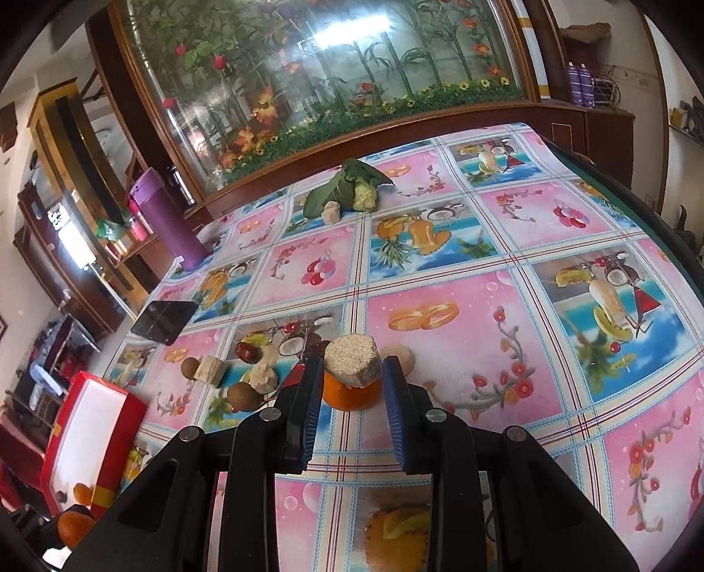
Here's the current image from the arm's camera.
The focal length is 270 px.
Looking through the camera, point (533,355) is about 14 cm away.
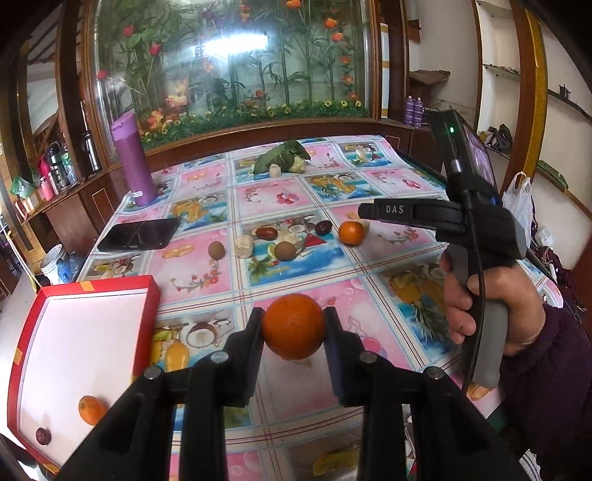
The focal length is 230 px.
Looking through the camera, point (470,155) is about 11 cm away.
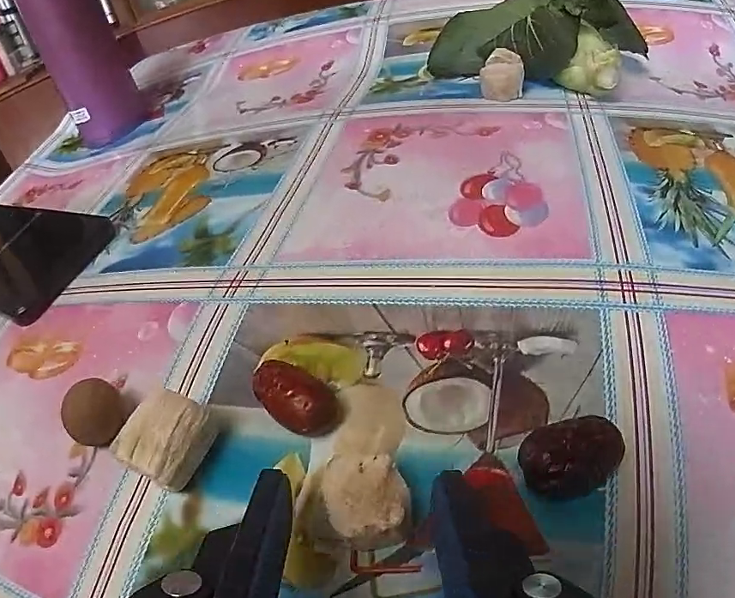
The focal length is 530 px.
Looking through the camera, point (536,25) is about 27 cm away.
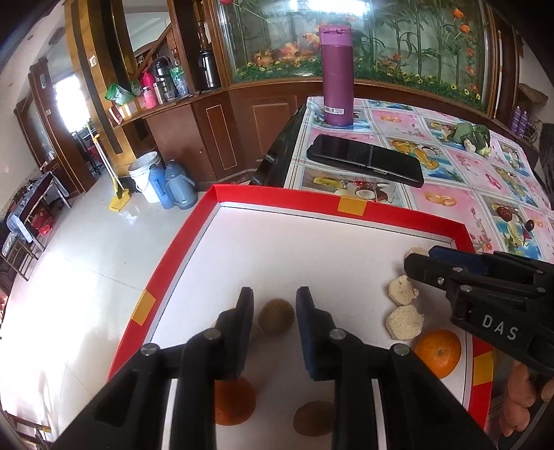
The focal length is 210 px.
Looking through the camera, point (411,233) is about 18 cm away.
